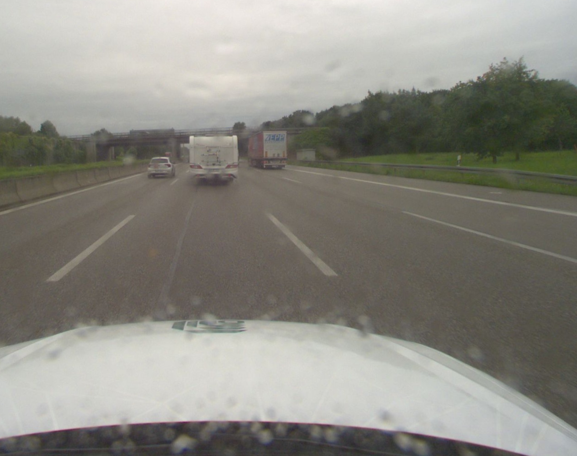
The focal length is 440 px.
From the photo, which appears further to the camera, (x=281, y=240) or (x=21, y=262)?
(x=281, y=240)

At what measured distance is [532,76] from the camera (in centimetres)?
4401

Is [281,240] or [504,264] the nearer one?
[504,264]

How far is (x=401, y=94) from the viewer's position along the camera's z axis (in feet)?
268

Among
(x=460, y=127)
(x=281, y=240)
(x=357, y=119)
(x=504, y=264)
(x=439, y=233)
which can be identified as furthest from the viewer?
(x=357, y=119)

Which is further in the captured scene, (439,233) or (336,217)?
(336,217)

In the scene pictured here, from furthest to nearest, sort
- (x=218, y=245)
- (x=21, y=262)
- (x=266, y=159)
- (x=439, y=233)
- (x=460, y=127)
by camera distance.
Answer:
(x=266, y=159) > (x=460, y=127) > (x=439, y=233) > (x=218, y=245) > (x=21, y=262)

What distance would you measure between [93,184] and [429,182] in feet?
57.0

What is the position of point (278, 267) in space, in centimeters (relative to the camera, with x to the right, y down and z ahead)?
(-19, 50, 613)

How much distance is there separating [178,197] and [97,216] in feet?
16.8

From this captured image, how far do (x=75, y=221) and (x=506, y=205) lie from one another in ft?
38.0

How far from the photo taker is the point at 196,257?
6.63m

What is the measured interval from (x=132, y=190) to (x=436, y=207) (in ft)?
40.5

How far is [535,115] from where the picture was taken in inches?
1565

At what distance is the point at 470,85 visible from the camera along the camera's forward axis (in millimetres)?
39304

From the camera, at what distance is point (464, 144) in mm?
39244

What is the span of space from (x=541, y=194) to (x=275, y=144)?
29.9m

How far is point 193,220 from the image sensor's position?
1006 centimetres

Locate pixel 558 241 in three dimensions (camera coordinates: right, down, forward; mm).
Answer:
(4344, 129, 8540)

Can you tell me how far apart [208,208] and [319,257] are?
6616 millimetres

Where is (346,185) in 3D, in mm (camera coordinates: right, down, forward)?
(2560, -2053, 21944)

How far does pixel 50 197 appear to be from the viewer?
50.3ft

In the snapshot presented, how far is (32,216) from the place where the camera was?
10.4 m
